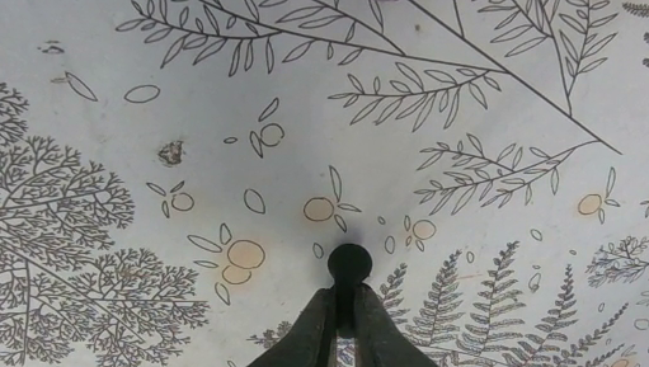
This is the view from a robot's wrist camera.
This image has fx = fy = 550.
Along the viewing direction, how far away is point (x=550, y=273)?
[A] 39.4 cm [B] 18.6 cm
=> B
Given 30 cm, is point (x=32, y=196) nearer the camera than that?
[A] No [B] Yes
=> B
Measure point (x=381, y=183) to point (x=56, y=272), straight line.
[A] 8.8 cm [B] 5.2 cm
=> A
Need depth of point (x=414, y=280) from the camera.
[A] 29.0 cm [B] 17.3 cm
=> B
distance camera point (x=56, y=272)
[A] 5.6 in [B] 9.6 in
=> A
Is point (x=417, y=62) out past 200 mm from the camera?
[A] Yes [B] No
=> B
